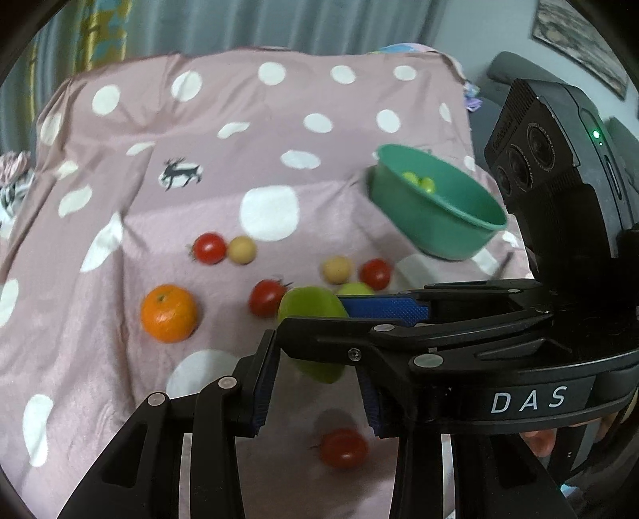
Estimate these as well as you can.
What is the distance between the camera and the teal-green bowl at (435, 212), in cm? The teal-green bowl at (435, 212) sits about 22.4 cm away.
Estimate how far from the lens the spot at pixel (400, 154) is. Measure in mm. The camera is 340 mm from the spot at pixel (400, 154).
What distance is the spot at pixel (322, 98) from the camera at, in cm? 50.0 cm.
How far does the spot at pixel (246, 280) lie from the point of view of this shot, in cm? It's roughly 21.0 cm from the lens.
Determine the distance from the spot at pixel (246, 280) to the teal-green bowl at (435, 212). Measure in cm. Just about 19.6 cm.
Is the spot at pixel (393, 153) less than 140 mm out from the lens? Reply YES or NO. NO.
